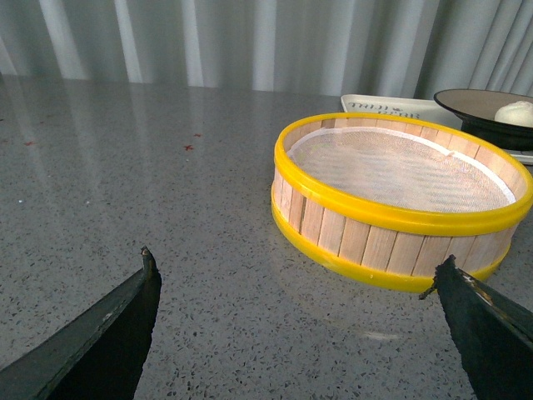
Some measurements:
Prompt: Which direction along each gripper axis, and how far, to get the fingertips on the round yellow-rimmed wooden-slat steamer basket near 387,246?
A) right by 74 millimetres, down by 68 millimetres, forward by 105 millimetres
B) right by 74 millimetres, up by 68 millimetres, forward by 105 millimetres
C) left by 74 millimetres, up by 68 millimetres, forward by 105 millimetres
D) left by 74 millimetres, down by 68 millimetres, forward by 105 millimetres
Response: A

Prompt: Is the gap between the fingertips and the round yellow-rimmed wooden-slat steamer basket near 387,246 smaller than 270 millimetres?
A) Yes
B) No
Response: A

